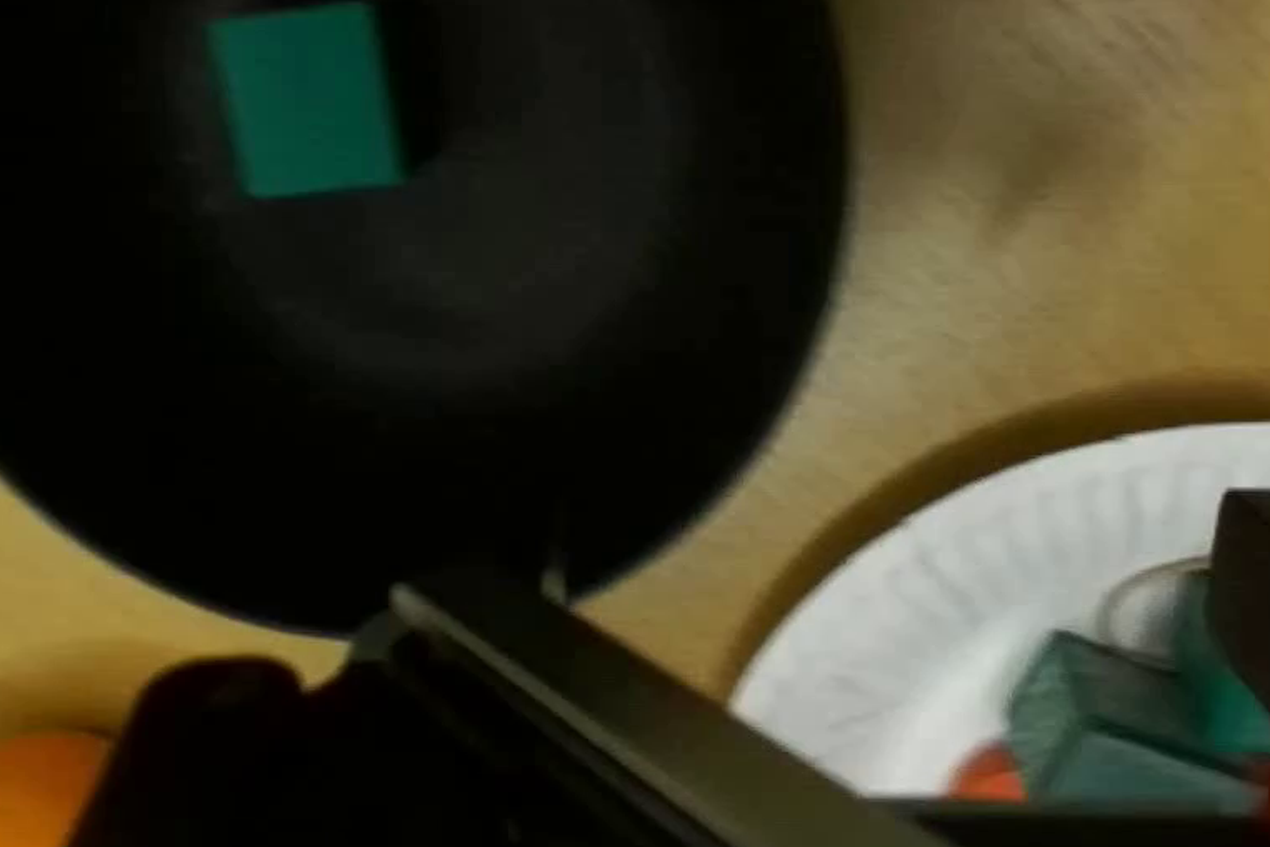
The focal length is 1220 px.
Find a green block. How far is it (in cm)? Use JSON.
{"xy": [310, 112], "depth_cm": 22.6}
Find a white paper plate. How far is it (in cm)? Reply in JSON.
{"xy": [880, 679], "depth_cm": 28.2}
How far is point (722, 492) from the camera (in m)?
0.20
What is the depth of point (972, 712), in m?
0.29
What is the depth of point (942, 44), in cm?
23.9
